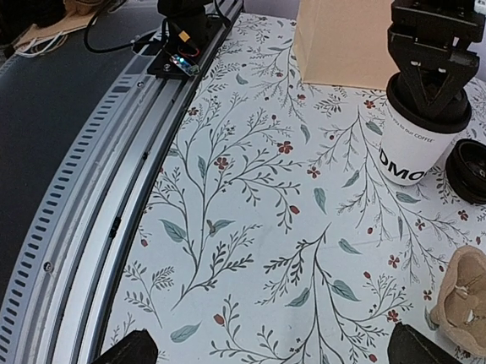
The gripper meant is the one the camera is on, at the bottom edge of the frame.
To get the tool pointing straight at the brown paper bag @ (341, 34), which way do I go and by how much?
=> 9.9 centimeters to the right, then 14.7 centimeters up
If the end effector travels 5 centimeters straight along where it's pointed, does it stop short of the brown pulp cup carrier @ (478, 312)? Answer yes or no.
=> Yes
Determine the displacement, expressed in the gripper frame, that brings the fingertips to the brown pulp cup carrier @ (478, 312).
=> 23.5 centimeters to the right, then 12.9 centimeters down, then 10.5 centimeters forward
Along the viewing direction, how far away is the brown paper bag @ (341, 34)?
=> Around 32.7 centimeters
